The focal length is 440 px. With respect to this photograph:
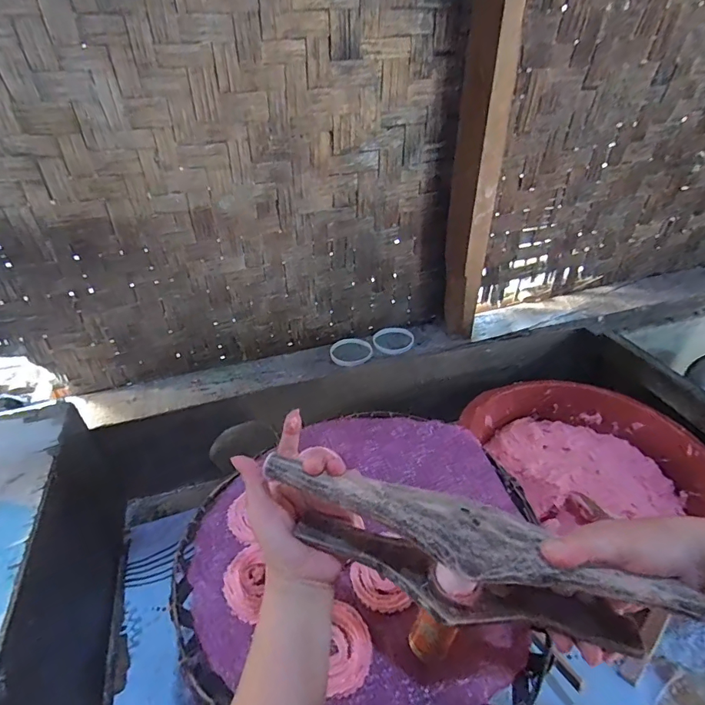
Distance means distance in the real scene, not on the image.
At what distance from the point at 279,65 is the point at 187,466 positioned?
0.658 meters

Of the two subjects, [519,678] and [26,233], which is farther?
[26,233]

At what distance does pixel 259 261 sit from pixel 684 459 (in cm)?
76.4

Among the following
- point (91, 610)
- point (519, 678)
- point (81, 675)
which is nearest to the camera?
point (519, 678)

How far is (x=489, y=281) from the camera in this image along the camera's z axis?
1.027 m

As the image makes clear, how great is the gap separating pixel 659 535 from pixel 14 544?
0.587m

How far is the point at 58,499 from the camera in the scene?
1.756 feet

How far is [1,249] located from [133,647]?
0.613 meters

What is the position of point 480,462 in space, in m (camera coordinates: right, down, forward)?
(0.156, 0.134, 0.535)

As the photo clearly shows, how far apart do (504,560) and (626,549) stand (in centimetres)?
8.1

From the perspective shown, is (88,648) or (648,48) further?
(648,48)

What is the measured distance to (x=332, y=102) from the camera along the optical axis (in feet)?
2.210

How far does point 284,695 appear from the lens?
0.973 ft

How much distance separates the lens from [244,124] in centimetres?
65.0

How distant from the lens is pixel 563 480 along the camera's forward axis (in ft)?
2.171

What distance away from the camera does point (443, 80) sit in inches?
27.94

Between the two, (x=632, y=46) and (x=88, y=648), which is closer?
(x=88, y=648)

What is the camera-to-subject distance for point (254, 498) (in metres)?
0.357

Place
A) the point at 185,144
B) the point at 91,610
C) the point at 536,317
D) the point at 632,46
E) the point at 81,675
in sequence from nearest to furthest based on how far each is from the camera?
the point at 81,675, the point at 91,610, the point at 185,144, the point at 632,46, the point at 536,317

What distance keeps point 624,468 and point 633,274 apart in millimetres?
684

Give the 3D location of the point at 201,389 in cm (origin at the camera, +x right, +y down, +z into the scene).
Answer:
(-29.5, 7.2, 86.1)

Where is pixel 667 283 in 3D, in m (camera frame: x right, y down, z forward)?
(0.764, -0.168, 1.066)

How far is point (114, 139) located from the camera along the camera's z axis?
24.41 inches
